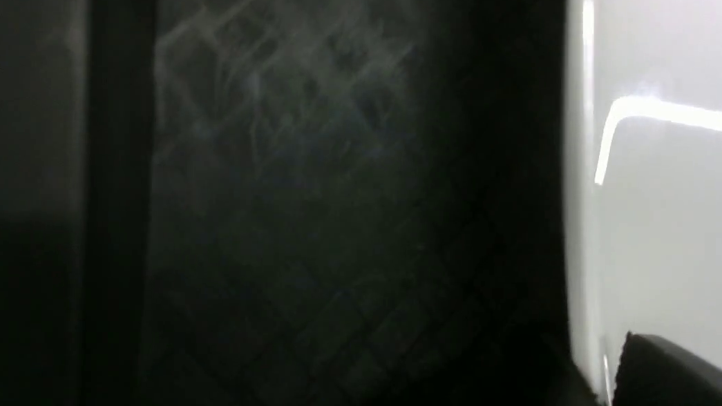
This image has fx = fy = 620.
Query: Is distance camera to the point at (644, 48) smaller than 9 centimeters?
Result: No
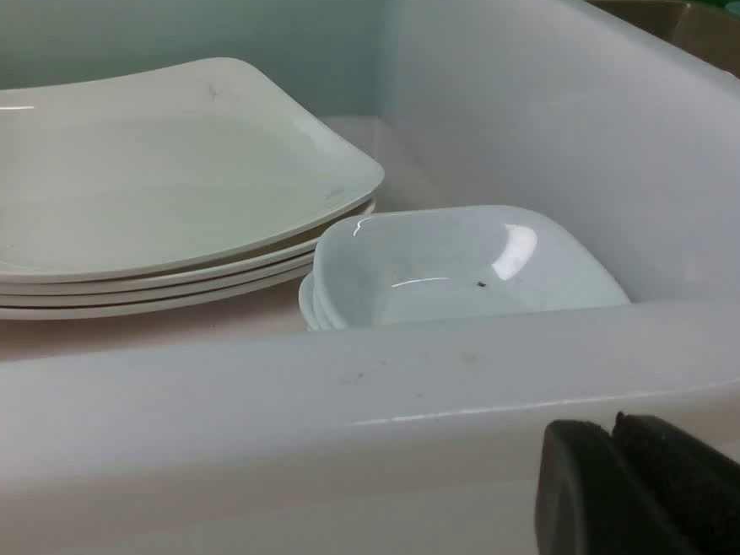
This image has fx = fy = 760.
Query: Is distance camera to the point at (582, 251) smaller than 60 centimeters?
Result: Yes
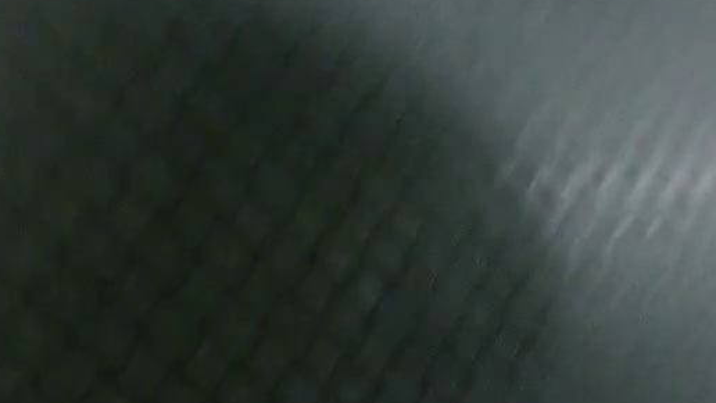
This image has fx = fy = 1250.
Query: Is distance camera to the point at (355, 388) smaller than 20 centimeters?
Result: No
